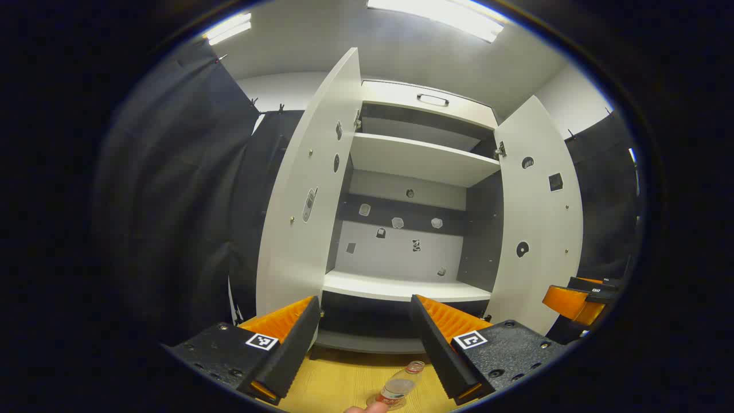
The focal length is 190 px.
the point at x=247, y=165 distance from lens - 84.7 cm
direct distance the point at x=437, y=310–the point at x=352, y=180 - 62.0 cm
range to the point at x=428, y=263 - 64.9 cm
